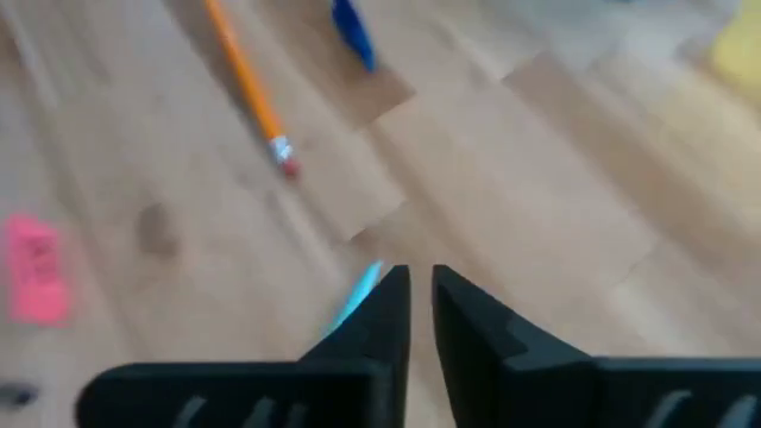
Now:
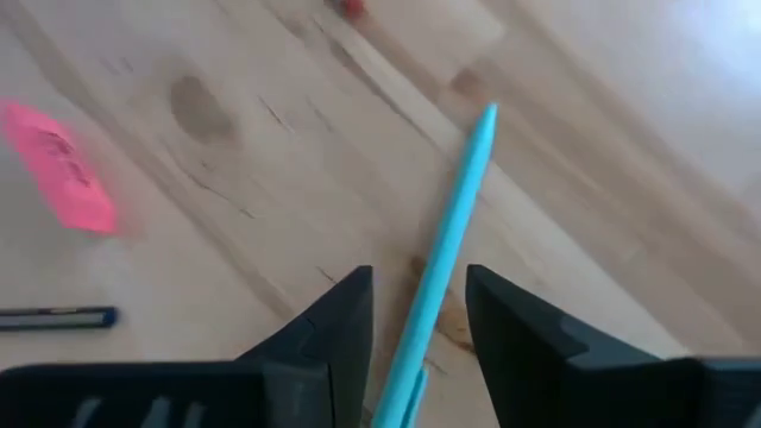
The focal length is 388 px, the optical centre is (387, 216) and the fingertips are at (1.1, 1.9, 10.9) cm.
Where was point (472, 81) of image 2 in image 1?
[369, 238]
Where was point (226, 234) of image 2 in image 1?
[141, 331]
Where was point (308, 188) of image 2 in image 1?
[217, 301]
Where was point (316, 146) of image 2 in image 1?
[234, 270]
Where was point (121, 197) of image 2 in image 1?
[75, 294]
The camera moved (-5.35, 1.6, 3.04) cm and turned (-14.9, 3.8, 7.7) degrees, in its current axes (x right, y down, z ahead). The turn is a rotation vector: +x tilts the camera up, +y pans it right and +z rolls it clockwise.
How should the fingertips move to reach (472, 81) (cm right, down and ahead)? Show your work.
In image 1: (369, 238)
Lens distortion: small
Without the rotation = (369, 238) rotated by (14.9, -3.8, -7.7) degrees = (339, 140)
Shift in x = 339 - 472 = -133 px
Pixels from centre = 339 - 387 = -48 px
Depth = (focal length * move right - pixels from centre * move ahead) / shift = (388 * (-5.35) - (-48) * 3.04) / (-133) = (-2075.8 - (-145.92)) / (-133) = -1929.88 / (-133) = 14.5 cm
Right of the camera = (x - centre x) * depth / focal length = (472 - 387) * 14.5 / 388 = 3.2 cm
Down from the camera = (y - centre y) * depth / focal length = (81 - 216) * 14.5 / 388 = -5.0 cm
Offset = (right, down, depth) - fingertips = (3.2, -5.0, 14.5) - (1.1, 1.9, 10.9) = (2.1, -6.9, 3.6) cm
Between the fingers? no
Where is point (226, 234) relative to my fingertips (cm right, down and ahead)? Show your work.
In image 1: (141, 331)
Lens distortion: small
Without the rotation = (141, 331) rotated by (14.9, -3.8, -7.7) degrees = (129, 263)
Shift in x = 129 - 226 = -97 px
Pixels from centre = 129 - 387 = -258 px
Depth = (focal length * move right - pixels from centre * move ahead) / shift = (388 * (-5.35) - (-258) * 3.04) / (-97) = (-2075.8 - (-784.32)) / (-97) = -1291.48 / (-97) = 13.3 cm
Right of the camera = (x - centre x) * depth / focal length = (226 - 387) * 13.3 / 388 = -5.5 cm
Down from the camera = (y - centre y) * depth / focal length = (234 - 216) * 13.3 / 388 = 0.6 cm
Offset = (right, down, depth) - fingertips = (-5.5, 0.6, 13.3) - (1.1, 1.9, 10.9) = (-6.6, -1.3, 2.4) cm
Between the fingers? no
